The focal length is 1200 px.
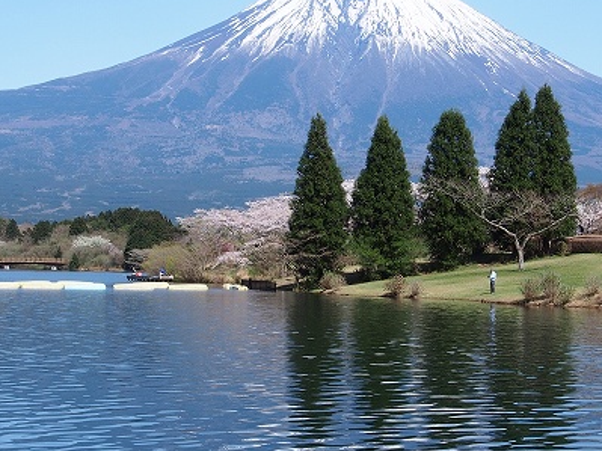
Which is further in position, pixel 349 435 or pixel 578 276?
pixel 578 276

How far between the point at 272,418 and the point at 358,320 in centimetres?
3115

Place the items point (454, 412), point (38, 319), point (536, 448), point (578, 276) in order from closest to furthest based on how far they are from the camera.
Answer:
point (536, 448) → point (454, 412) → point (38, 319) → point (578, 276)

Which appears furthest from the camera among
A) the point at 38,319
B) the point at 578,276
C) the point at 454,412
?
the point at 578,276

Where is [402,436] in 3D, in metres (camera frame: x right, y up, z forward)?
(1.85, -3.86, 21.86)

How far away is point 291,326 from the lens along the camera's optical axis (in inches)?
2023

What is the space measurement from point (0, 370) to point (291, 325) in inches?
828

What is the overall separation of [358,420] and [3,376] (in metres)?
11.5

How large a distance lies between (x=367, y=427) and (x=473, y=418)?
2.42 meters

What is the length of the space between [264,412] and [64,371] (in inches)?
371

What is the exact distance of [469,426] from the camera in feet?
75.6

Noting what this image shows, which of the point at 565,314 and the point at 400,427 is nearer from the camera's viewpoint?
the point at 400,427

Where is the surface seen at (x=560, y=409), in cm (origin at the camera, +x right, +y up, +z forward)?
(555, -394, 2551)

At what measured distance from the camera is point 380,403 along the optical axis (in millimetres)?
26413

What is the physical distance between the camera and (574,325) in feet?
171

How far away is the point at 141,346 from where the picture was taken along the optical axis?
41081mm

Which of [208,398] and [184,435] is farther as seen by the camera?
[208,398]

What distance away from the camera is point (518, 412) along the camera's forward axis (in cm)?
2498

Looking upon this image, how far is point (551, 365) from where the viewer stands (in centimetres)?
3447

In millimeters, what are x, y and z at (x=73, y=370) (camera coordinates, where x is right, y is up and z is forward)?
(-6224, -3964, 32909)

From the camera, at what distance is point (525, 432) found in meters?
22.4

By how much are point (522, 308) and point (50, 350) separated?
33474 mm

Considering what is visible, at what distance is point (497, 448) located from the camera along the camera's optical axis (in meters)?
20.5
